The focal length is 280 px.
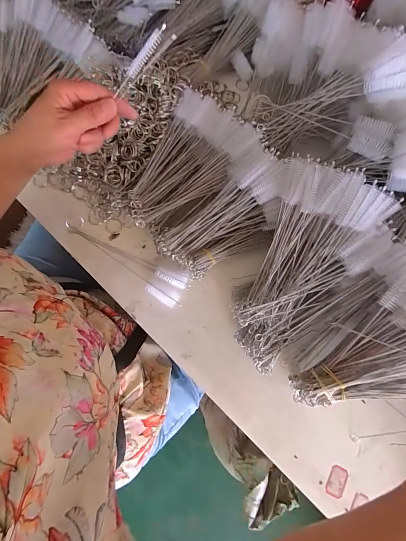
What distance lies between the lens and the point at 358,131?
373mm

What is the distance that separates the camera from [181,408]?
18.53 inches

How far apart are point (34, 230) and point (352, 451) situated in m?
0.606

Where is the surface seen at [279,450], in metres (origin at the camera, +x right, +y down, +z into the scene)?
(0.103, 0.243, 0.375)

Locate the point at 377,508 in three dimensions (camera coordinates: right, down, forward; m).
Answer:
(0.139, 0.190, 0.222)

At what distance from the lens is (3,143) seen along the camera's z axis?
0.931 feet

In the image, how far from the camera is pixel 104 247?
1.398 feet

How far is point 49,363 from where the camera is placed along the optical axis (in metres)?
0.223

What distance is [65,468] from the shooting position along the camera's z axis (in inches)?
7.74

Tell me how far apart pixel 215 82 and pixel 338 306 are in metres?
0.447

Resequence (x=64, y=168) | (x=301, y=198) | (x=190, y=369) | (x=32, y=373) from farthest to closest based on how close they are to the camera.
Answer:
(x=64, y=168) > (x=190, y=369) > (x=301, y=198) > (x=32, y=373)

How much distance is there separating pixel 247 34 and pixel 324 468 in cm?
66.9

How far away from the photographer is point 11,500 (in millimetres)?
149

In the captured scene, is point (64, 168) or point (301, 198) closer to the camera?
point (301, 198)

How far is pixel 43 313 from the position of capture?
258mm

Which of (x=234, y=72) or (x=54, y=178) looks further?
(x=234, y=72)

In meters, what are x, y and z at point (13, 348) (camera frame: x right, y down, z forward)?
(-0.140, 0.058, 0.206)

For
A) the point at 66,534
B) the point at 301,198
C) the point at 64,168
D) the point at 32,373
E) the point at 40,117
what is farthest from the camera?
the point at 64,168

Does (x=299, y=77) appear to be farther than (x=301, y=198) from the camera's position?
Yes

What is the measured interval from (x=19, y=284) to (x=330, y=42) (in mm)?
494

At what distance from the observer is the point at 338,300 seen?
0.368 meters

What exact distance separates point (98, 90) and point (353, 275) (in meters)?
0.360

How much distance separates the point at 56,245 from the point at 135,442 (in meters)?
0.344
